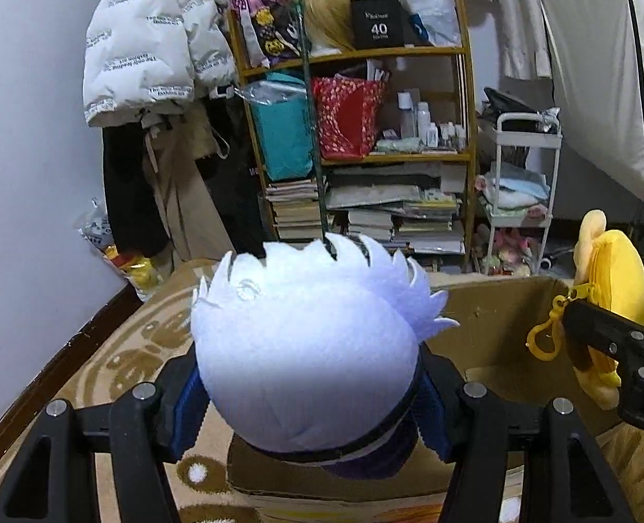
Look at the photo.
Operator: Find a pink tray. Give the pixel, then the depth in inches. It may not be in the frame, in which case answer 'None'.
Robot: None
Operator: Estimate depth: the surface at (276, 443). I need it in inches.
Robot: 2.8in
Operator: I need to know: is the surface at (482, 174) over 20in from the camera? True or false?
Robot: true
Operator: From the camera, how far is the open cardboard box at (485, 321)? I need it in inches. It may not be in the frame, in which case answer 'None'.
Robot: 9.6in
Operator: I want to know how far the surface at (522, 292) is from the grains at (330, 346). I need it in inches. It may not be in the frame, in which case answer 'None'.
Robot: None
